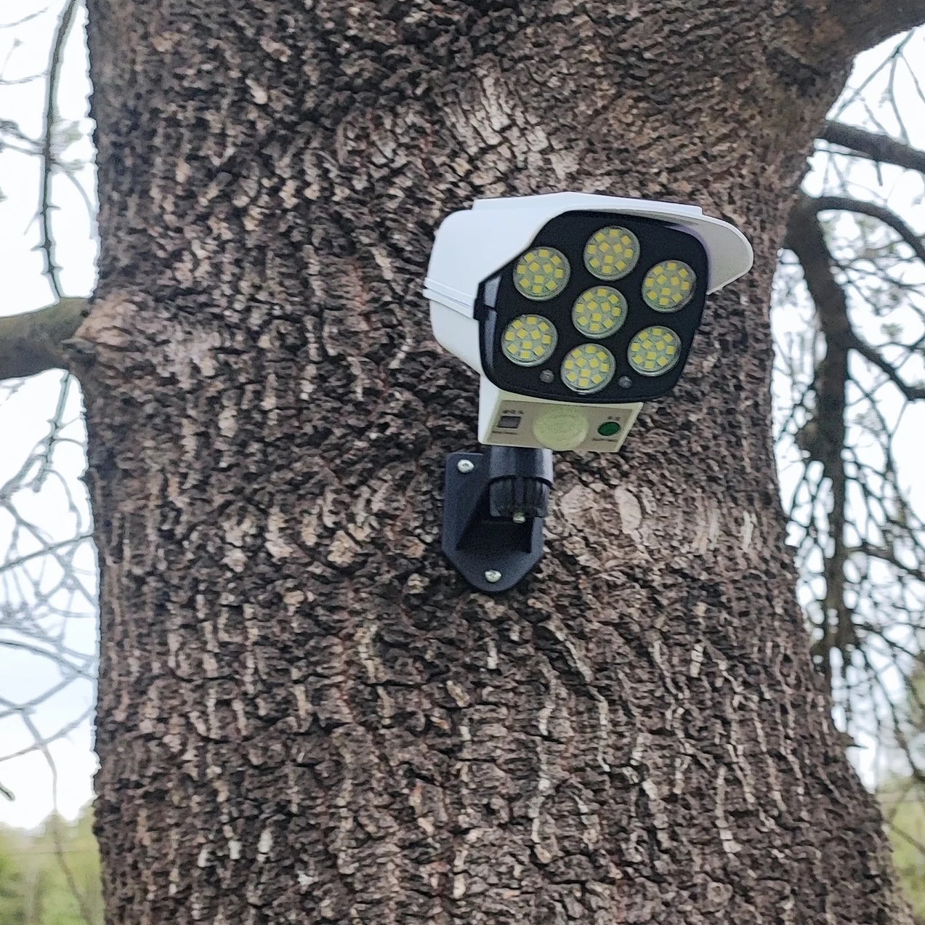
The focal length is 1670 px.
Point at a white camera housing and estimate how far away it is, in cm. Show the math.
Location: (495, 250)
Endpoints: (471, 366), (694, 205)
Apparent size = √((694 − 471)² + (366 − 205)²) = 275 px
Physical size ≈ 12.7 cm
Distance from the camera = focal length × physical size ÷ apparent size = 1670 × 12.7 ÷ 275 = 77.1 cm
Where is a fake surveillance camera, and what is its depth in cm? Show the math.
Location: (566, 333)
Endpoints: (446, 553), (641, 200)
Apparent size = √((641 − 446)² + (553 − 200)²) = 403 px
Physical size ≈ 18.1 cm
Distance from the camera = focal length × physical size ÷ apparent size = 1670 × 18.1 ÷ 403 = 75.0 cm
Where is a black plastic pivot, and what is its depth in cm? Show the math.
Location: (495, 513)
Endpoints: (482, 592), (509, 446)
Apparent size = √((509 − 482)² + (592 − 446)²) = 148 px
Physical size ≈ 7.5 cm
Distance from the camera = focal length × physical size ÷ apparent size = 1670 × 7.5 ÷ 148 = 84.6 cm
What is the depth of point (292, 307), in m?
0.895
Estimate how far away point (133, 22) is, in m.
0.989
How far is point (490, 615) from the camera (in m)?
0.844
